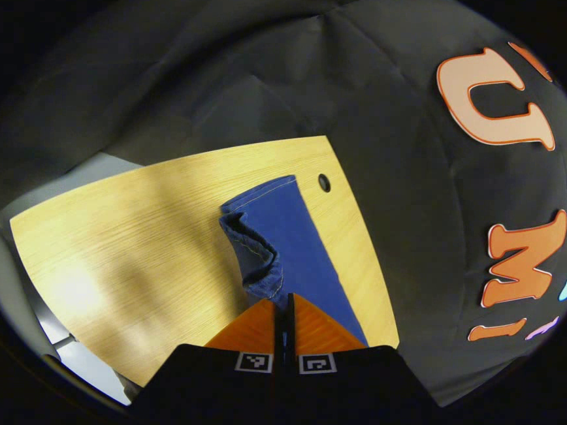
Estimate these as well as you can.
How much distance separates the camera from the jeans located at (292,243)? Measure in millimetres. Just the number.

408

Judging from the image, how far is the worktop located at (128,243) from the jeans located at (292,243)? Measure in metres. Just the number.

0.293

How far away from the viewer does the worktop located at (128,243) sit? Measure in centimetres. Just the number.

20.7

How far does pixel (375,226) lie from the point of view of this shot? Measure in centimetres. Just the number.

62.7

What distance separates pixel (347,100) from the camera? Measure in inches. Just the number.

18.5

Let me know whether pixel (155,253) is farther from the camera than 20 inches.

no

